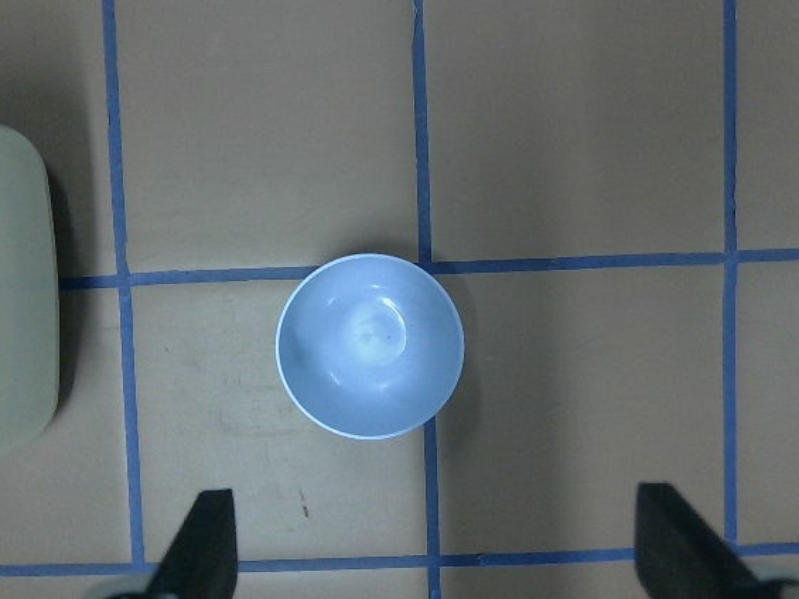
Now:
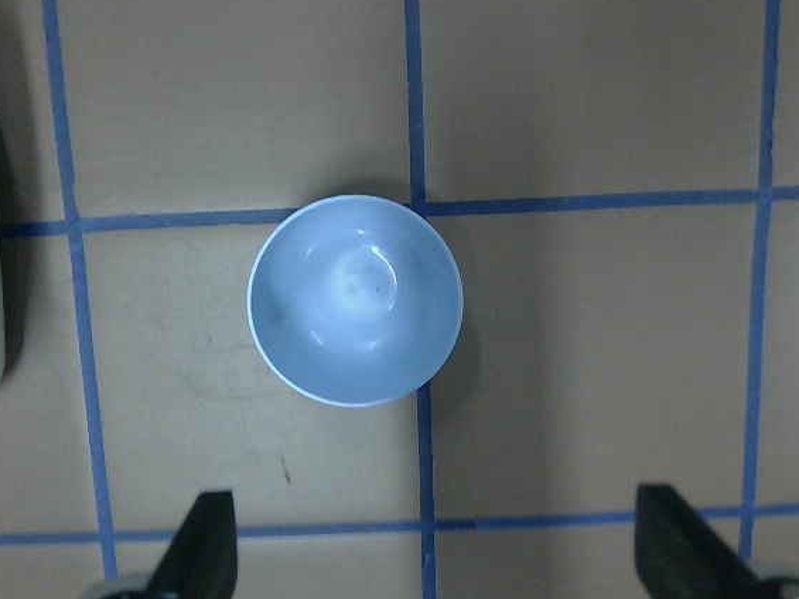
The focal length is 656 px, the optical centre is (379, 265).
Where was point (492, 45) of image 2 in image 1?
[489, 128]
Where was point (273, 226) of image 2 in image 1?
[298, 281]
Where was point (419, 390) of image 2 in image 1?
[426, 427]
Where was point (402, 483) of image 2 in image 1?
[410, 518]
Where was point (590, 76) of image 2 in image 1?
[573, 154]
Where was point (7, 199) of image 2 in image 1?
[68, 256]
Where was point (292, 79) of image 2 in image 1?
[317, 156]
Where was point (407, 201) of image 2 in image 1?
[416, 260]
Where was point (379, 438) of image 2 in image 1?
[390, 475]
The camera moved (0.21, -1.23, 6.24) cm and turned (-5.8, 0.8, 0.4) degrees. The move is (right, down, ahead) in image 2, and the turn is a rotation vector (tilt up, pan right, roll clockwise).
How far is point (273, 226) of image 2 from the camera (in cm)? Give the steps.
In image 1: (298, 281)
Lens distortion: small
Corrected for the turn = (298, 281) rotated by (5.8, -0.8, -0.4) degrees = (288, 215)
Parallax in x = 288 - 273 = 15 px
Pixels from centre = 288 - 379 = -91 px
Depth = (focal length * move right - pixels from centre * move ahead) / parallax = (656 * 0.21 - (-91) * 6.24) / 15 = (137.76 - (-567.84)) / 15 = 705.6 / 15 = 47.0 cm
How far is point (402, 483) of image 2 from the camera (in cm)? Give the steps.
In image 1: (410, 518)
Lens distortion: small
Corrected for the turn = (410, 518) rotated by (5.8, -0.8, -0.4) degrees = (401, 444)
Parallax in y = 444 - 483 = -39 px
Pixels from centre = 444 - 265 = 179 px
Depth = (focal length * move down - pixels from centre * move ahead) / parallax = (656 * (-1.23) - 179 * 6.24) / (-39) = (-806.88 - 1116.96) / (-39) = -1923.84 / (-39) = 49.3 cm
